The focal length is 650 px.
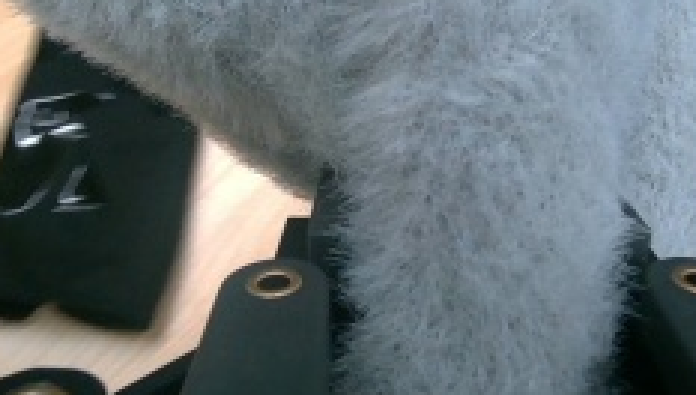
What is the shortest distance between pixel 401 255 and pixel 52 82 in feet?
1.07

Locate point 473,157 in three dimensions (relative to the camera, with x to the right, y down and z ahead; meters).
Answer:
(0.015, -0.005, 0.076)

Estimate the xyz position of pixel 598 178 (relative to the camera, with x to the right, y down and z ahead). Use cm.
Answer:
(3.1, -0.2, 7.8)

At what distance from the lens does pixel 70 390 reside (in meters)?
0.06

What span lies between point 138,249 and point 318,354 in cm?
26.7

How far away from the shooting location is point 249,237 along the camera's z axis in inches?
13.33

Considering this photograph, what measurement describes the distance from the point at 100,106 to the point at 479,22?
1.012 feet

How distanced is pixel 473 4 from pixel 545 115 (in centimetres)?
1.6

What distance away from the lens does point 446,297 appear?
7.6cm

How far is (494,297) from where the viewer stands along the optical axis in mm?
75

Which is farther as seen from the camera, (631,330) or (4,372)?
(4,372)

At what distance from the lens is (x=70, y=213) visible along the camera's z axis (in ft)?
1.05

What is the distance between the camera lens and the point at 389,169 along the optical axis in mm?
80

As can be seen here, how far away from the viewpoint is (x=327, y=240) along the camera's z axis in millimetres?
85

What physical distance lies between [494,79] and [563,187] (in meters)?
0.01

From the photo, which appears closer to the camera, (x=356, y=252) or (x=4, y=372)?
(x=356, y=252)

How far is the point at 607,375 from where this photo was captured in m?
0.07

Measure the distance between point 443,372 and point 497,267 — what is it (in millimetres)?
14

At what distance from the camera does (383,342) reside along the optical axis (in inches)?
3.07

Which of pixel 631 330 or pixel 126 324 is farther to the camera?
pixel 126 324

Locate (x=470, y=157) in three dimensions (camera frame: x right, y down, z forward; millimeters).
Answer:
(15, -5, 76)
